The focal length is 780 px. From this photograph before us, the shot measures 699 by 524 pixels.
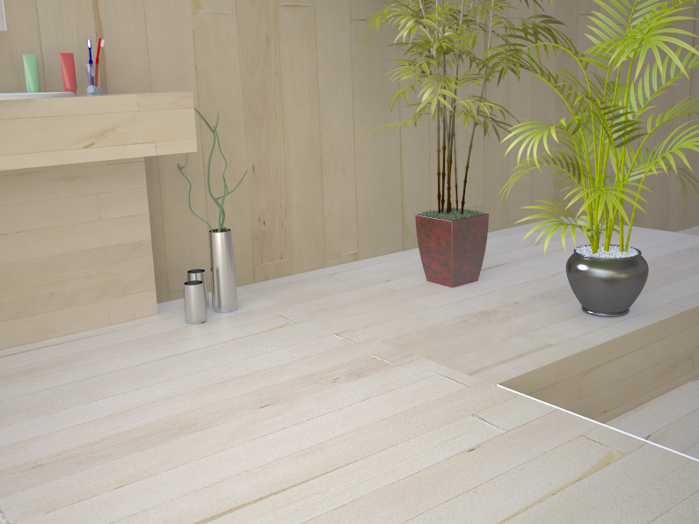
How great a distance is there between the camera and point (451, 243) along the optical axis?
9.50ft

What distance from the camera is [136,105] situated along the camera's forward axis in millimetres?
2171

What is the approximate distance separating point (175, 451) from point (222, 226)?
113cm

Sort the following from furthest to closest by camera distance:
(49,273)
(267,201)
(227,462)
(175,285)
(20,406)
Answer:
(267,201) → (175,285) → (49,273) → (20,406) → (227,462)

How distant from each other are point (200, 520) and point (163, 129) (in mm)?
1182

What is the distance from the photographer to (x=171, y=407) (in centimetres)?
197

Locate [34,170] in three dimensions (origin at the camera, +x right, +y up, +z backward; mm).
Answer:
(-983, 287, -2411)

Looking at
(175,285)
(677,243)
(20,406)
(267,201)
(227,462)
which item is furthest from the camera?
(677,243)

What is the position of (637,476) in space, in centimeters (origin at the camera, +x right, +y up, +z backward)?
(57, -43, -157)

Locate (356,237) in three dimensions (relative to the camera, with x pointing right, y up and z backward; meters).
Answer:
(0.03, 0.11, -3.43)

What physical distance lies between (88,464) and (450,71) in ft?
8.41

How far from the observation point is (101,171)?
2.54m

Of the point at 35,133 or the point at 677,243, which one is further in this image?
the point at 677,243

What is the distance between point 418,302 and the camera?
2.79 metres

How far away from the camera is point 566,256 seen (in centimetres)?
340

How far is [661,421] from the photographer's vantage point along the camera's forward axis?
2.40 m

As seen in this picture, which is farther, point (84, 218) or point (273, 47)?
point (273, 47)

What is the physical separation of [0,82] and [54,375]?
37.6 inches

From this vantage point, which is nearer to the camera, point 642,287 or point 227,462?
point 227,462

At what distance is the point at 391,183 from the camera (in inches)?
138

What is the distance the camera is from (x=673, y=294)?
2.79 metres

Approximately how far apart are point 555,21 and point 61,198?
185 centimetres

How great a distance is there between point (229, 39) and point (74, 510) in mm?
1910
